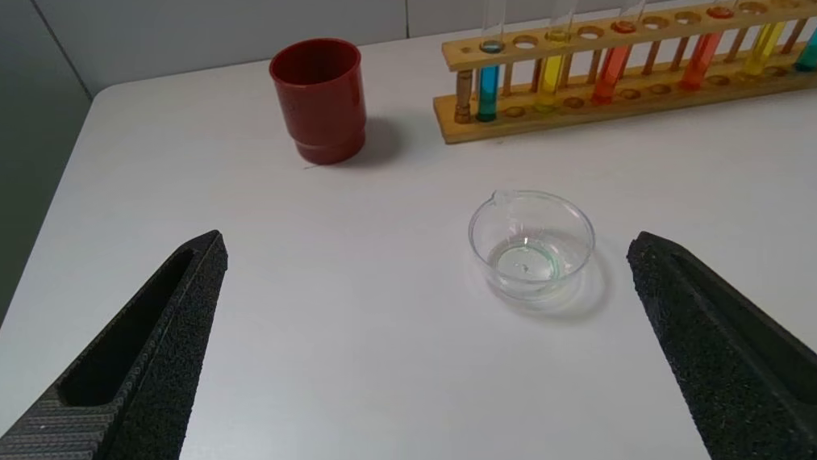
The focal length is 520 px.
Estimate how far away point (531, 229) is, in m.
0.422
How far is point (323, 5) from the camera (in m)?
0.607
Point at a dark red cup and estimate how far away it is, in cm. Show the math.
Location: (320, 98)
Edge pixels: (307, 40), (345, 160)
Size in pixels = sqrt((345 - 307)^2 + (160 - 40)^2) = 126 px
Physical size ≈ 11.6 cm
Depth = focal length * physical size / size in pixels = 520 * 11.6 / 126 = 47.9 cm
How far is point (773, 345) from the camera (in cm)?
8.7
